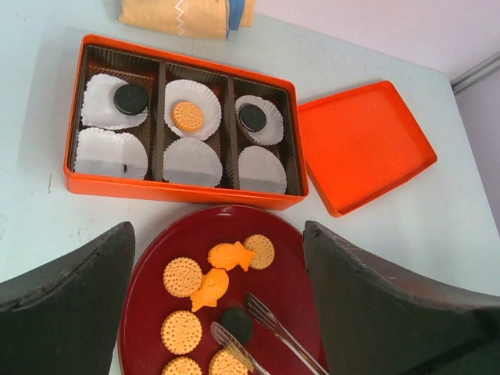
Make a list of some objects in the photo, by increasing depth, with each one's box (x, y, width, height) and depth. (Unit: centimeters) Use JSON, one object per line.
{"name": "round yellow cracker", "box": [161, 310, 41, 45], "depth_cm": 39.2}
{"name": "round yellow cracker", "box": [163, 257, 40, 41], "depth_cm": 41.2}
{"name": "orange fish cracker", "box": [191, 268, 38, 44], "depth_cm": 42.2}
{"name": "black round cookie", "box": [219, 308, 34, 37], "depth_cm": 42.2}
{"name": "white paper liner", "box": [74, 127, 74, 53], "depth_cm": 43.1}
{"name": "orange fish cracker", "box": [208, 241, 47, 30], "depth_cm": 43.7}
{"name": "metal fork", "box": [245, 293, 84, 82], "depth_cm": 44.0}
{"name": "white paper liner", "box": [81, 74, 67, 56], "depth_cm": 45.2}
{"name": "black round cookie", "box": [113, 84, 35, 32], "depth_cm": 46.9}
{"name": "round yellow cracker", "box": [243, 234, 32, 36], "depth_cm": 46.9}
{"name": "dark red plate", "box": [119, 205, 207, 170], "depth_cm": 47.2}
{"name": "white paper liner", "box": [163, 138, 60, 49], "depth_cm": 47.2}
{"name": "round yellow cracker", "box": [172, 101, 32, 31], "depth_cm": 49.1}
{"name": "white paper liner", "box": [164, 80, 57, 61], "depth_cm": 50.0}
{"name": "white paper liner", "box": [238, 146, 49, 48], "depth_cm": 51.5}
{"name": "black round cookie", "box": [238, 104, 29, 28], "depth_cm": 53.3}
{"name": "white paper liner", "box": [235, 95, 49, 50], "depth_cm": 53.8}
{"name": "orange box lid", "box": [298, 80, 139, 137], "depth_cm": 63.6}

